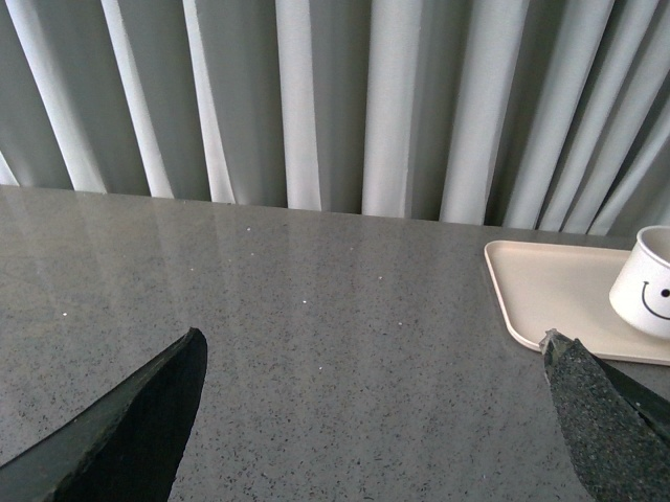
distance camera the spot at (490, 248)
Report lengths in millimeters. 600 millimeters from the camera.
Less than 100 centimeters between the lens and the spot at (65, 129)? yes
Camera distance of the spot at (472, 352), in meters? Approximately 0.428 meters.
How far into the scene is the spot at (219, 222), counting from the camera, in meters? Somewhere near 0.671 meters.
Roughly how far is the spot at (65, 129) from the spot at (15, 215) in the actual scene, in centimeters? It comes to 16.6 centimeters.
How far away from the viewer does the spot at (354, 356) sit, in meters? Somewhere near 0.423 meters.
